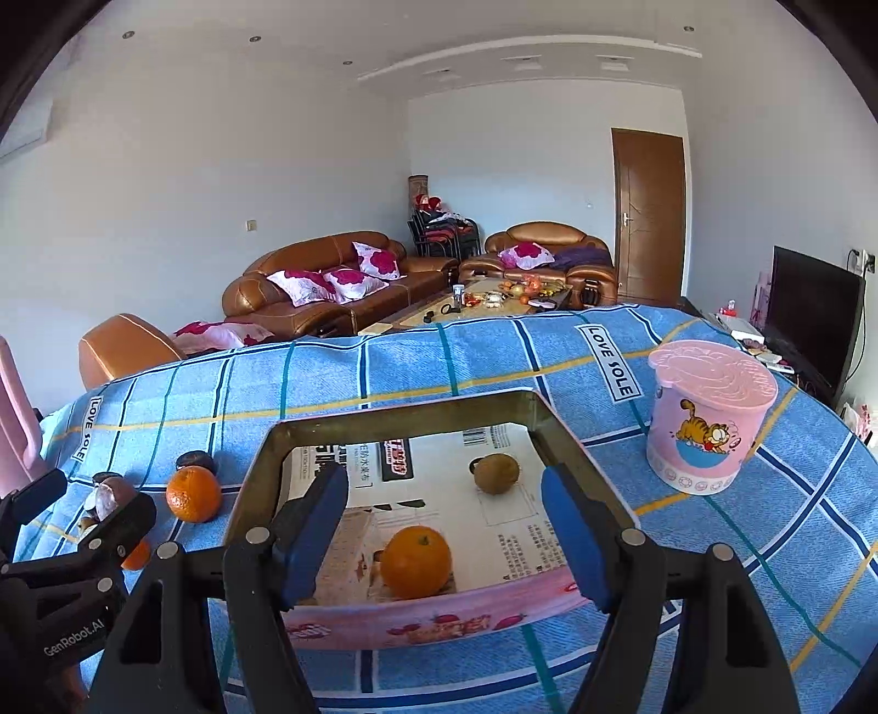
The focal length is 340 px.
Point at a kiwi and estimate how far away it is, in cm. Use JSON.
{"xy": [497, 473], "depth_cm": 20.6}
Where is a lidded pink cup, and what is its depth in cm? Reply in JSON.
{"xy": [708, 418], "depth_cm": 15.8}
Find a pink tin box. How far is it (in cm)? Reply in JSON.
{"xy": [395, 418], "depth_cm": 24.6}
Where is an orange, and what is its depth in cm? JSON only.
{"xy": [416, 561], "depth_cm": 13.8}
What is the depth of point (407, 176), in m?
3.835
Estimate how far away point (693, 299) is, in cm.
299.8
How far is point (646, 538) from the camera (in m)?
0.068
